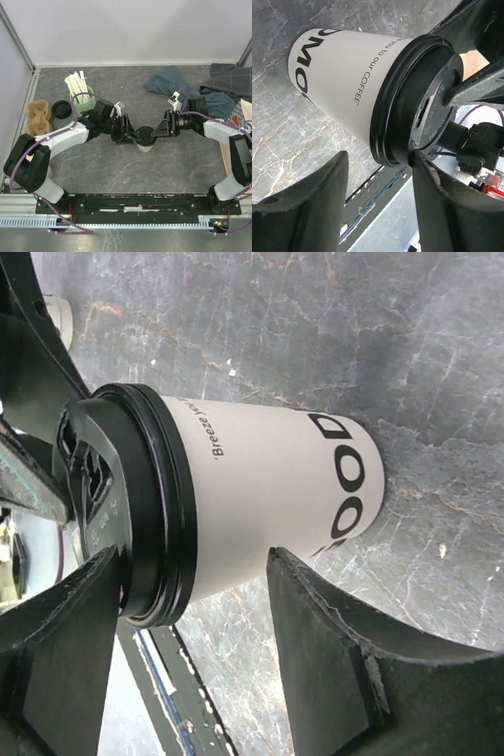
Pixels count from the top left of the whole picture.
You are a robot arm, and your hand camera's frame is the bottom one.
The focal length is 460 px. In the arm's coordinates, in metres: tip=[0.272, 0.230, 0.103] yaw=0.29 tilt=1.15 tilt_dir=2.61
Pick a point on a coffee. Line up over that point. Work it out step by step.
Coffee: at (260, 492)
Going straight down, the gripper lands at: (327, 533)
Error right in the picture ≈ 0.008 m (measured in the arm's xy plane; from this camera angle, the point appears left of the landing spot)
Error up in the picture ≈ 0.021 m
Picture right, in the arm's axes = (cos(yaw), sin(yaw)) = (cos(0.29), sin(0.29)) = (0.958, 0.286)
Picture up, in the arm's axes = (-sin(yaw), cos(yaw)) = (-0.286, 0.958)
Move = error right × picture right + error up × picture up = 0.008 × (0.958, 0.286) + 0.021 × (-0.286, 0.958) = (0.002, 0.022) m
Goal = tip + move = (0.272, 0.230) + (0.002, 0.022) = (0.274, 0.252) m
Length of the move = √(0.002² + 0.022²) = 0.022 m
Lined up before the move (within 0.02 m)? 0.022 ≥ 0.02, so no
